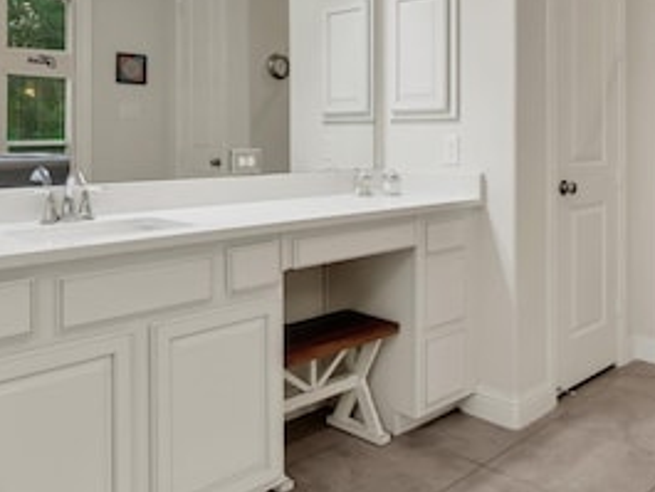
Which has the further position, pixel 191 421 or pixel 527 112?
pixel 527 112

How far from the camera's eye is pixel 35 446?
163 centimetres

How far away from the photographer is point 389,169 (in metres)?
2.82

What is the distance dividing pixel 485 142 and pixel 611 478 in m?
1.23

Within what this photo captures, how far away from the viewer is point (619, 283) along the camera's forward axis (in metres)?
3.09

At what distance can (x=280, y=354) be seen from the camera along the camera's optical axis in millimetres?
2056

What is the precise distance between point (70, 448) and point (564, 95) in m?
2.14

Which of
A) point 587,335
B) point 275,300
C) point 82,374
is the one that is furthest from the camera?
point 587,335

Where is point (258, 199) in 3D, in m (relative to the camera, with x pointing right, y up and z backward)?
(-0.25, 0.19, -2.57)

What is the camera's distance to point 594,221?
2.90m

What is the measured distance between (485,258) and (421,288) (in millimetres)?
350

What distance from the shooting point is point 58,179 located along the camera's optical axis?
213 centimetres

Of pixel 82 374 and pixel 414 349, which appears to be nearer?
pixel 82 374

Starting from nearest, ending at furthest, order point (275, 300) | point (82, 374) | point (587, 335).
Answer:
point (82, 374), point (275, 300), point (587, 335)

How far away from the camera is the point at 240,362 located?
1.96 metres

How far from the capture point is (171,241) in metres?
1.73

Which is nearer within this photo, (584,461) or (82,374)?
(82,374)

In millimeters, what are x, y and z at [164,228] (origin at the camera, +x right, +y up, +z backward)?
(-427, 60, -1888)

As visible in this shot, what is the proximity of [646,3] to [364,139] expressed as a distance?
1.57 m

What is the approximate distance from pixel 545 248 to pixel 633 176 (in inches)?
33.5

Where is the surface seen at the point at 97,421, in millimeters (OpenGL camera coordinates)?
(-518, -391, -1708)

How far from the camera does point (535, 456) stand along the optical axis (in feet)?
7.75

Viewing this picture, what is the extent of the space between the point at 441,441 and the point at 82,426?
1.32m
